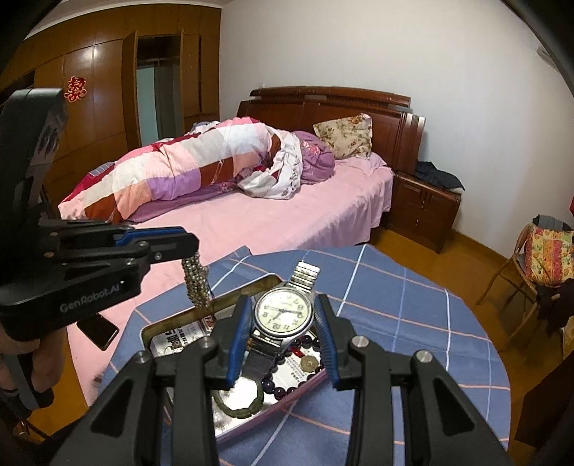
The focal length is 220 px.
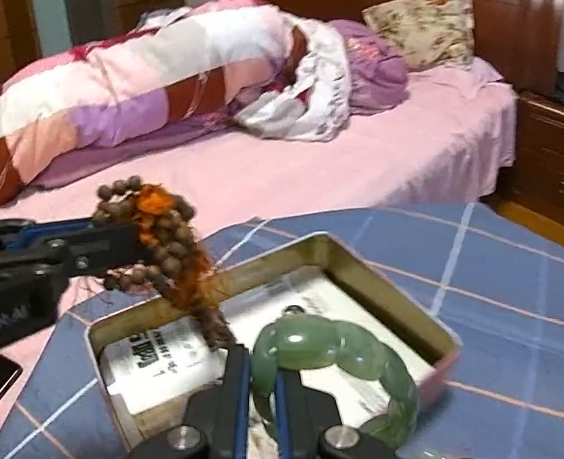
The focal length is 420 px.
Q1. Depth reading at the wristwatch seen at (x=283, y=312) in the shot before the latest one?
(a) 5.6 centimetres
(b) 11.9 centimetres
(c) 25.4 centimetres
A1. (b)

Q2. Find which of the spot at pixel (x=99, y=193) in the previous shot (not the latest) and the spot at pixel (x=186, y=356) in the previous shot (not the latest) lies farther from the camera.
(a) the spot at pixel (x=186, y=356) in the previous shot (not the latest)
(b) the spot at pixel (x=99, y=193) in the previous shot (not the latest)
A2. (b)

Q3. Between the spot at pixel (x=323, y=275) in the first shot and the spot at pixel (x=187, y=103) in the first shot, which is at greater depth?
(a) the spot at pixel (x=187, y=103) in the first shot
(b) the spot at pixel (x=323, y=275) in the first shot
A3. (a)

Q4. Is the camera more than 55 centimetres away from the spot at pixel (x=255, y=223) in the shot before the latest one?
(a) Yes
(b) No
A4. (a)

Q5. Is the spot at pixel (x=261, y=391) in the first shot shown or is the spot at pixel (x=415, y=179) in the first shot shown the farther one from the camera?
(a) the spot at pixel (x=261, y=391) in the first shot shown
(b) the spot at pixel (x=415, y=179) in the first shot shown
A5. (b)

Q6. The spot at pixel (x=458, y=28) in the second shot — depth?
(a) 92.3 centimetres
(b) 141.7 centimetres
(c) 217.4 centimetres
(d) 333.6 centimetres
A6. (b)

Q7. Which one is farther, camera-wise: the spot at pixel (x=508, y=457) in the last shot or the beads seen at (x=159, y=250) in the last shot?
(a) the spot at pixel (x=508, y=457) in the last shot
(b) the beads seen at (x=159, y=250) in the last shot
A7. (a)

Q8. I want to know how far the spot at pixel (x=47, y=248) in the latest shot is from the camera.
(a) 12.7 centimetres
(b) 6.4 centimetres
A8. (a)

